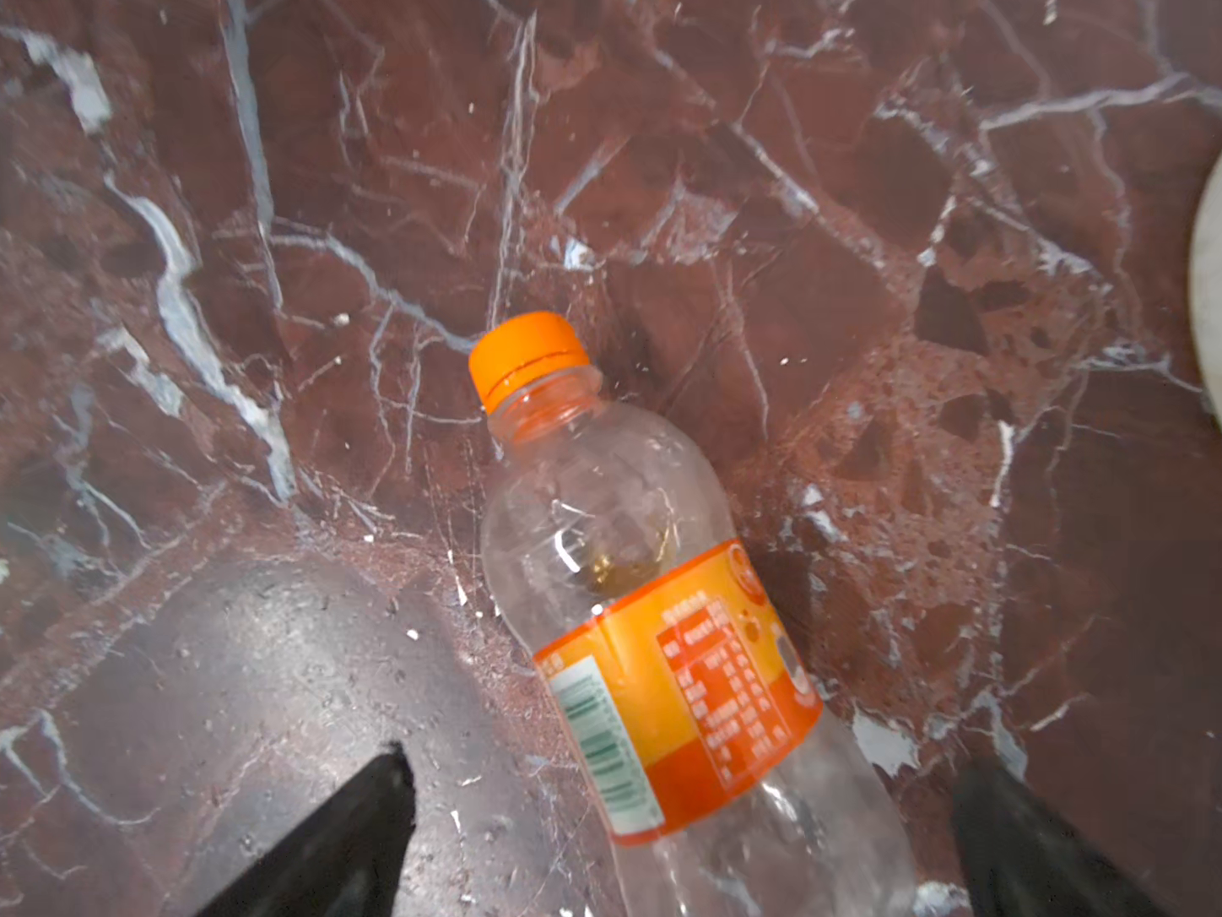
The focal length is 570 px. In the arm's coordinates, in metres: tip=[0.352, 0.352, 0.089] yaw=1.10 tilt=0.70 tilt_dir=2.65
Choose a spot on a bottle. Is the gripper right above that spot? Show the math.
Bottle: at (760, 848)
Going straight down, the gripper lands at: (666, 755)
Error right in the image ≈ 0.018 m
Error up in the image ≈ -0.016 m
Image right, in the arm's axes = (cos(yaw), sin(yaw)) = (cos(1.10), sin(1.10)) = (0.454, 0.891)
Image up, in the arm's axes = (-sin(yaw), cos(yaw)) = (-0.891, 0.454)
Move = error right × image right + error up × image up = 0.018 × (0.454, 0.891) + (-0.016) × (-0.891, 0.454) = (0.022, 0.009) m
Goal = tip + move = (0.352, 0.352) + (0.022, 0.009) = (0.374, 0.361) m
Distance to move = √(0.022² + 0.009²) = 0.024 m
Lined up (within 0.02 m)? 0.024 ≥ 0.02, so no
